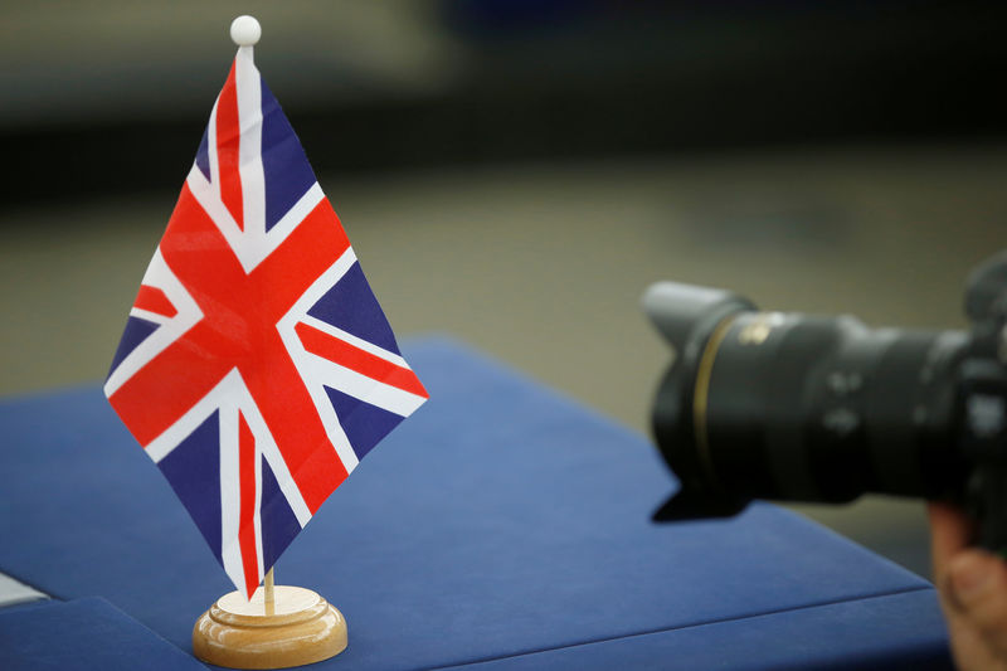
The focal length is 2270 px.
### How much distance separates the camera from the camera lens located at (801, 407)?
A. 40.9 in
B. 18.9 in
A

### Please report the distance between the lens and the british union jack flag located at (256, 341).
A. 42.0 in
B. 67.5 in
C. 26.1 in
A

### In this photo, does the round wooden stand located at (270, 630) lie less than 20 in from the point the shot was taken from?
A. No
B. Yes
A

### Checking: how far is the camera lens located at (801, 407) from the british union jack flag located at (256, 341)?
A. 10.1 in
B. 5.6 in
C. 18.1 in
A

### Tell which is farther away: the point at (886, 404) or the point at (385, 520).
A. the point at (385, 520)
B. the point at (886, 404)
A

